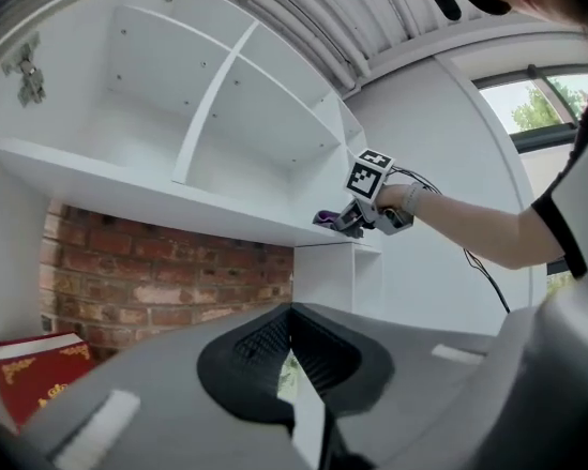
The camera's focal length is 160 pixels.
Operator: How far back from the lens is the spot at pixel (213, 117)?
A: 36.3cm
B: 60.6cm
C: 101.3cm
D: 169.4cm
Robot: A
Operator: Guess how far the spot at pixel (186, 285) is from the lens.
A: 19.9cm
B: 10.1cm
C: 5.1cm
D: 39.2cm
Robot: D
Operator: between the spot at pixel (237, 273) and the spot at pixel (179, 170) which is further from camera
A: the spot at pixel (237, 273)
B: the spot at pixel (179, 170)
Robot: A
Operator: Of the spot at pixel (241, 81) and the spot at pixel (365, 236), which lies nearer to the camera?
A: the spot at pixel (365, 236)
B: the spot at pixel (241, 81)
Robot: B
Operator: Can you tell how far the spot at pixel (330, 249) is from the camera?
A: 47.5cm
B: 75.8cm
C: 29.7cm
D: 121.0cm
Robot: A
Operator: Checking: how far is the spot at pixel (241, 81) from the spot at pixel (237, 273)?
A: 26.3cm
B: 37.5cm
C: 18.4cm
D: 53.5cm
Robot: D
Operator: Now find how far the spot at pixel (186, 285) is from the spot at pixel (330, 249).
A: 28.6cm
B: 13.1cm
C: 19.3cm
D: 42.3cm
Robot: D
